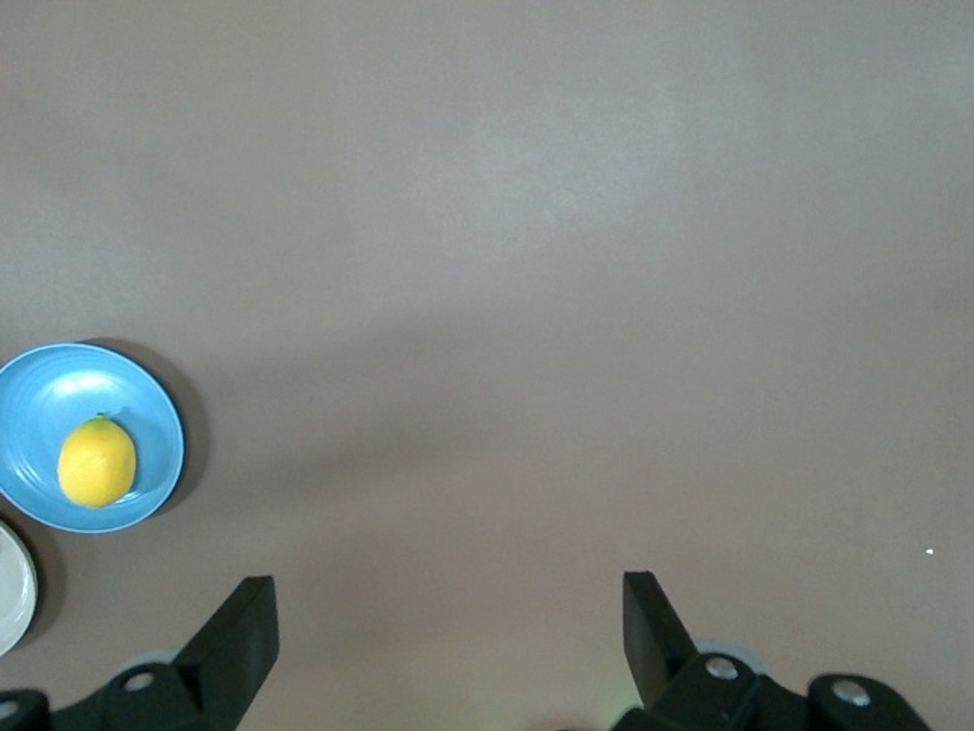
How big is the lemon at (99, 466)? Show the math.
Physical size ≈ 7.5 cm
Edge pixels: (69, 436), (126, 493)
Apparent size = √((126 - 69)² + (493 - 436)²) = 81 px
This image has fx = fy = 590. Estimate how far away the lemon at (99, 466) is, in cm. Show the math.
Depth = focal length · physical size / apparent size = 590 · 7.5 / 81 = 54.6 cm
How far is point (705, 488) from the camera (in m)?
0.646
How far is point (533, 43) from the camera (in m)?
0.552
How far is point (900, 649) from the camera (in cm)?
69.5
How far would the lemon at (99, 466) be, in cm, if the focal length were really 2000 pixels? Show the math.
Depth = focal length · physical size / apparent size = 2000 · 7.5 / 81 = 185.2 cm
